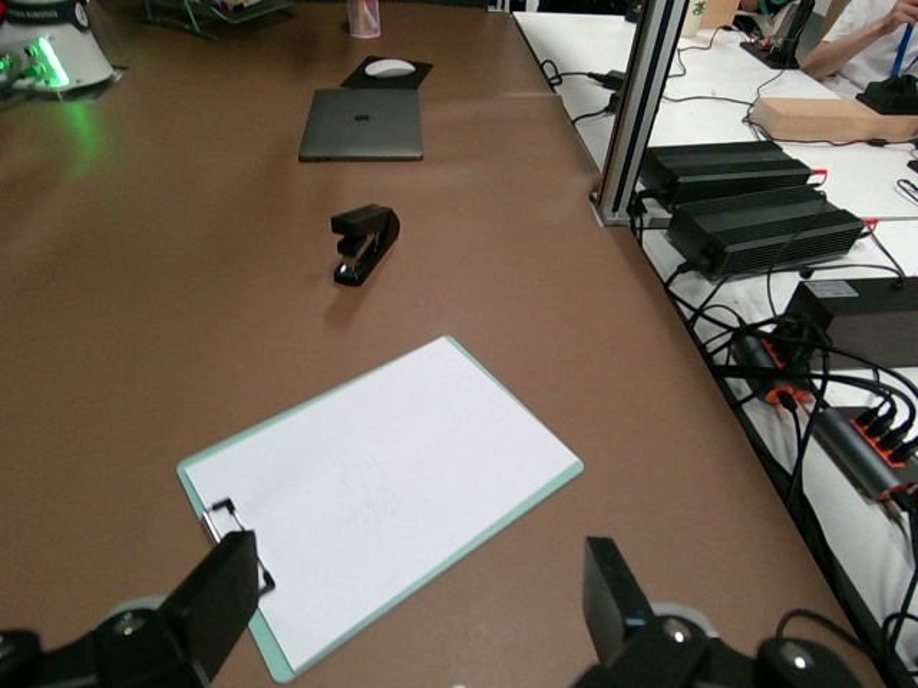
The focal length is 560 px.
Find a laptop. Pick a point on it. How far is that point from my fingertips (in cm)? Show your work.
Where the fingertips would meet: pixel (425, 548), depth ≈ 16.4 cm
Laptop: pixel (355, 122), depth ≈ 103.9 cm
Ahead = object depth - fingertip depth = 103.9 - 16.4 = 87.5 cm
Right of the fingertips ≈ -19.1 cm
Down from the fingertips ≈ -48.1 cm
Distance = sqrt(ahead^2 + right^2 + down^2) = sqrt(87.5^2 + (-19.1)^2 + (-48.1)^2) = 101.7 cm
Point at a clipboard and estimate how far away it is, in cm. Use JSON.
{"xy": [412, 462], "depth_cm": 51.8}
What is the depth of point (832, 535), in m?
0.50
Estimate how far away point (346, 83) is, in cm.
120.4
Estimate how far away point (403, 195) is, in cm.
87.0
